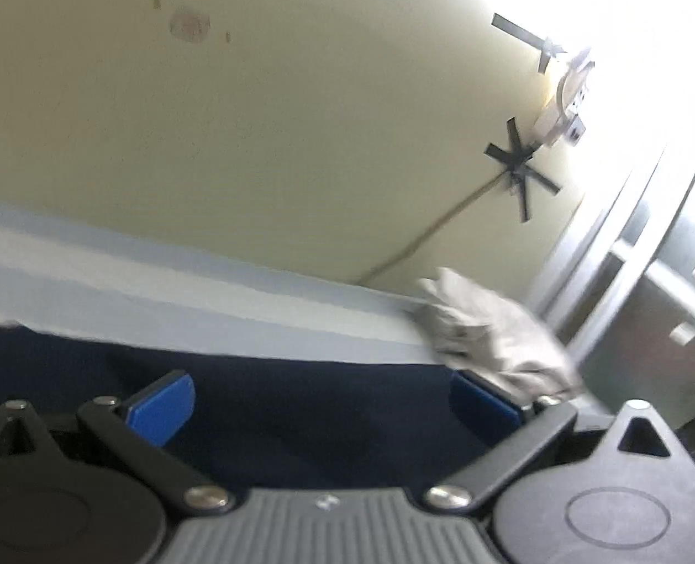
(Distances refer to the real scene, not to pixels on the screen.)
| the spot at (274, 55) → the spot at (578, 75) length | 44.7 centimetres |
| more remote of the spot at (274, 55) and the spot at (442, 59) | the spot at (442, 59) |
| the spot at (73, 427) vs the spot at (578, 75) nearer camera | the spot at (73, 427) |
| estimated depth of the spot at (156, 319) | 29.6 centimetres |
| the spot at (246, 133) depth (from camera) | 42.4 centimetres |
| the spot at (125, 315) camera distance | 28.0 centimetres |
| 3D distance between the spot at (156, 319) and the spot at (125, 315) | 2.6 centimetres |
